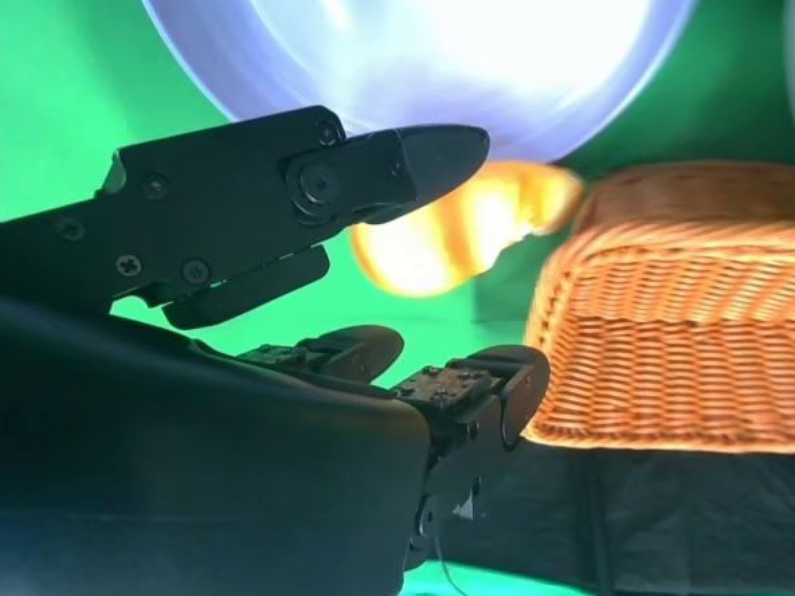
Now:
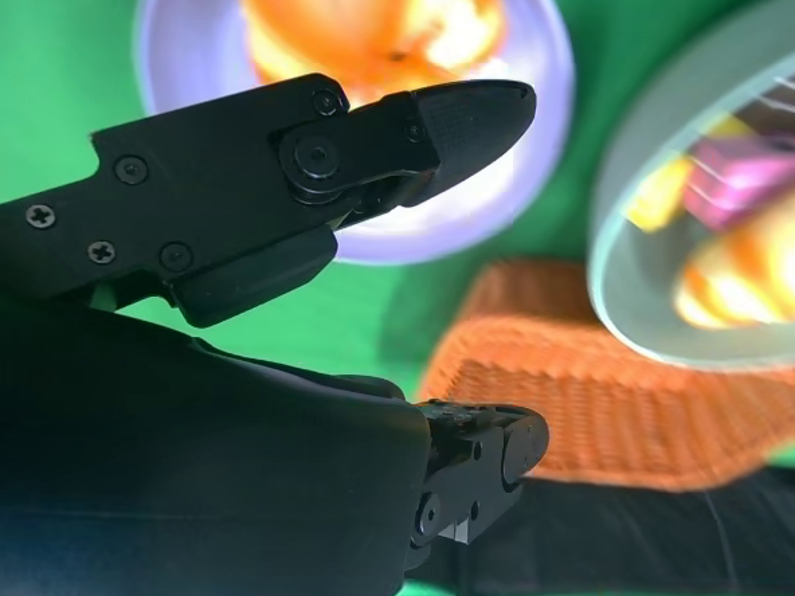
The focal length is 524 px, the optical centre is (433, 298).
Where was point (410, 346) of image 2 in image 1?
[510, 301]
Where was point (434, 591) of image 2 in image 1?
[570, 592]
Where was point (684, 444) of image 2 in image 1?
out of view
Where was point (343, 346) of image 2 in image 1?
[431, 310]
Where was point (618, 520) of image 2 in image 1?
[784, 503]
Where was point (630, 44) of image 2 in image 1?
out of view
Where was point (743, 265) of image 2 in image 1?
out of view
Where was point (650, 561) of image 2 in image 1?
out of view
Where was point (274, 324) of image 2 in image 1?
[348, 289]
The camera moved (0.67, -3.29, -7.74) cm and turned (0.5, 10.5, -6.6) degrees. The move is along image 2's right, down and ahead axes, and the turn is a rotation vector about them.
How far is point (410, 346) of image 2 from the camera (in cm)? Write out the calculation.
In image 1: (510, 301)
Lens distortion: small
Corrected for the turn = (510, 301) rotated by (-0.5, -10.5, 6.6) degrees = (413, 309)
Parallax in y = 309 - 346 = -37 px
Pixels from centre = 309 - 298 = 11 px
Depth = (focal length * move down - pixels from centre * move ahead) / parallax = (524 * (-3.29) - 11 * (-7.74)) / (-37) = (-1723.96 - (-85.14)) / (-37) = -1638.82 / (-37) = 44.3 cm
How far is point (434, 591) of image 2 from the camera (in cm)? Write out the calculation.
In image 1: (570, 592)
Lens distortion: small
Corrected for the turn = (570, 592) rotated by (-0.5, -10.5, 6.6) degrees = (438, 599)
Parallax in y = 599 - 591 = 8 px, too small to triangulate
Estimated depth ~ 81.3 cm
